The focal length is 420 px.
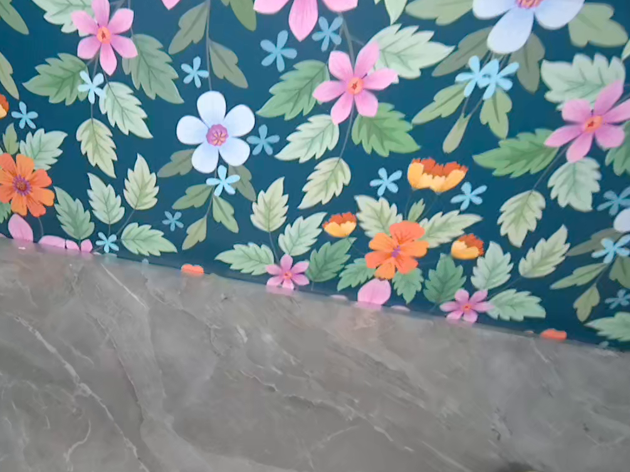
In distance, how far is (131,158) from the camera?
467 mm

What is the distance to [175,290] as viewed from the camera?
0.523 meters

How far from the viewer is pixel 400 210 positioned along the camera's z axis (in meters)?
0.559

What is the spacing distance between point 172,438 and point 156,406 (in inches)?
1.42

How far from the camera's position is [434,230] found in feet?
1.912

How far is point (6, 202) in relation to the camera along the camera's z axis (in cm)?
46.7

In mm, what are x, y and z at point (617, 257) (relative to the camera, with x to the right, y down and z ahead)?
(341, 29, 637)

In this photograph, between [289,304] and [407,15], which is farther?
[289,304]

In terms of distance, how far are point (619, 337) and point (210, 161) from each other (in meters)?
0.602

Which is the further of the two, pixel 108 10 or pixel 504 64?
pixel 504 64

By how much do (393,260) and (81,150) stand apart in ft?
1.364

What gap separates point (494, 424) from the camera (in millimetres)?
531

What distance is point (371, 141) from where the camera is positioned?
19.95 inches

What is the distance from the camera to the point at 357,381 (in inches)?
20.08

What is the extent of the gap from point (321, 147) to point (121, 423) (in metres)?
0.349

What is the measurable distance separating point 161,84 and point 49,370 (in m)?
0.309

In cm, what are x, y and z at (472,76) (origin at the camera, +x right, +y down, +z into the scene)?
(14.1, -14.2, 48.4)

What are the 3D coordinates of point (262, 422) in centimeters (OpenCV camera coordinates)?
(-5.4, 17.9, 42.2)

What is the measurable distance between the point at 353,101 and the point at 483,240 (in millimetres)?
242

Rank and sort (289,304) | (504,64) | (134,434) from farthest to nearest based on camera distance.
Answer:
(289,304) > (504,64) > (134,434)

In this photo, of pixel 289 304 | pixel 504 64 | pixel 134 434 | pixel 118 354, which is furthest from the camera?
pixel 289 304

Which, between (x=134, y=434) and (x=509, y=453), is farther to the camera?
(x=509, y=453)

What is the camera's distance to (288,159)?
19.84 inches
